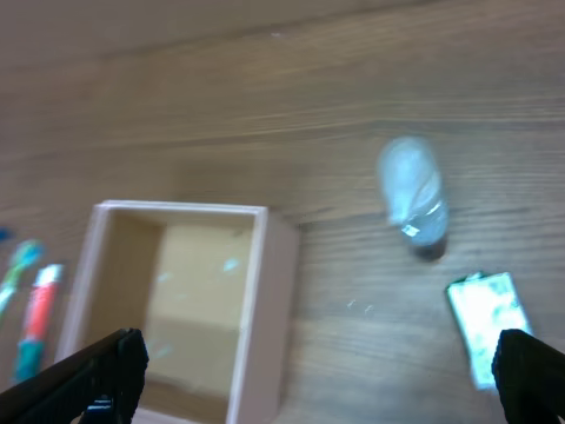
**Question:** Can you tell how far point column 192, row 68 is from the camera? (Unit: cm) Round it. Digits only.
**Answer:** 55

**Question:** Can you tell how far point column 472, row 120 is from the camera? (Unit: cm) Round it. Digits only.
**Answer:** 38

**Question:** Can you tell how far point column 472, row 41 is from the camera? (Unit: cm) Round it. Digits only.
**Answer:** 41

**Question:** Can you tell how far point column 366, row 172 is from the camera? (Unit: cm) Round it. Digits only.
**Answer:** 41

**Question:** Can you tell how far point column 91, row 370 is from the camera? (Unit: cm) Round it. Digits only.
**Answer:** 8

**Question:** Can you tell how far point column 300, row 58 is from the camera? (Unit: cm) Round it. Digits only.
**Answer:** 49

